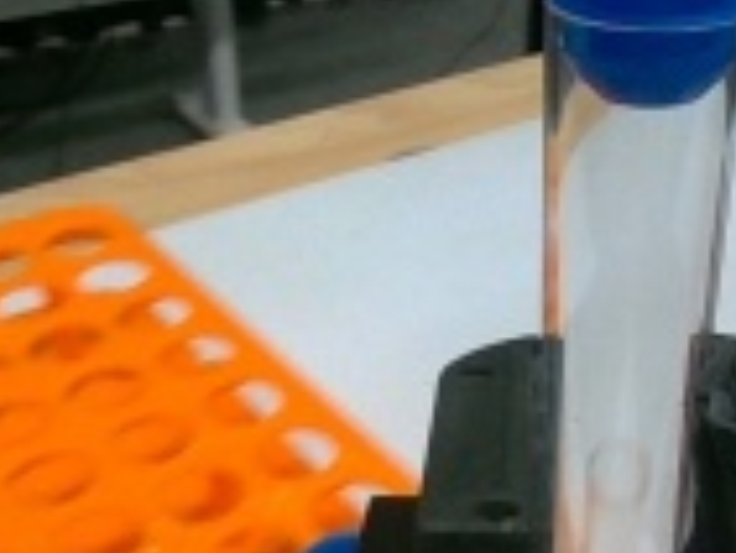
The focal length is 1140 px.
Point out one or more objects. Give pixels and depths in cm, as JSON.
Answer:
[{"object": "blue-capped tube", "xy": [628, 419], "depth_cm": 7.8}]

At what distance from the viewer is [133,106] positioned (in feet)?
6.84

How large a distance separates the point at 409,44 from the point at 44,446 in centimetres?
219.4

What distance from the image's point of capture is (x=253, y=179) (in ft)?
1.68

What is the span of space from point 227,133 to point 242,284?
1.57 meters

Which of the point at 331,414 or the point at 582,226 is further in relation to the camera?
the point at 331,414

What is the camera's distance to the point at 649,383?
7.6 cm

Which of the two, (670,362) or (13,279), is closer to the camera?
(670,362)

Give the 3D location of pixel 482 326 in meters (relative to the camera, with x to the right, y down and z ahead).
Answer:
(0.039, 0.017, 0.379)

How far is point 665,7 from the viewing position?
6.4 centimetres

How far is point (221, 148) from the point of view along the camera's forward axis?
0.54 metres

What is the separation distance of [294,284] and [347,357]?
4.7 cm

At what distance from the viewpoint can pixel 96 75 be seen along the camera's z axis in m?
2.20

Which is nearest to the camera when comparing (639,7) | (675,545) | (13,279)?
(639,7)

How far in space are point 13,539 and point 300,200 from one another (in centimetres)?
24.2

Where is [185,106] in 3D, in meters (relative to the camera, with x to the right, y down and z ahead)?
(-0.302, -0.283, 2.030)

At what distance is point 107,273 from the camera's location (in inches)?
12.83

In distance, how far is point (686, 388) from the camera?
0.08 metres
